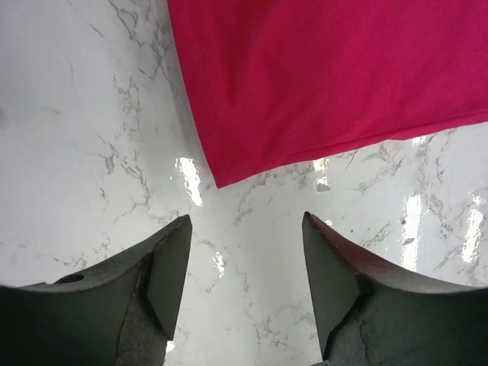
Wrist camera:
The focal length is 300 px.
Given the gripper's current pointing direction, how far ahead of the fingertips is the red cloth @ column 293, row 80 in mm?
75mm

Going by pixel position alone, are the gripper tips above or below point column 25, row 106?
Below

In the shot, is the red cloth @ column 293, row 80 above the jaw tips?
Yes

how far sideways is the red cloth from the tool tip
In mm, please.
Right 28mm

